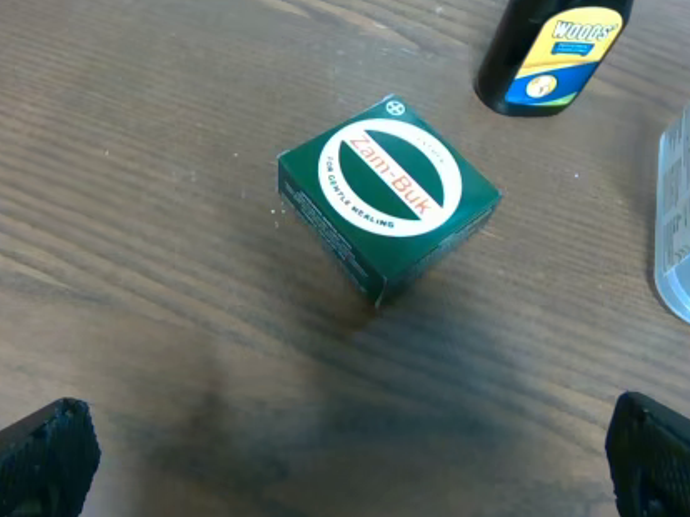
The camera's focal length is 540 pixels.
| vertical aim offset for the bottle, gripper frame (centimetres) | up 5.5 |
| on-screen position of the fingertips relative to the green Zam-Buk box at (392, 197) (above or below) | below |
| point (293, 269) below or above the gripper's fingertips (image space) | above |
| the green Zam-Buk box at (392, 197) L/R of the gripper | right |
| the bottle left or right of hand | right |
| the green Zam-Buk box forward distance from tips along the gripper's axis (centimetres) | 11.9 |
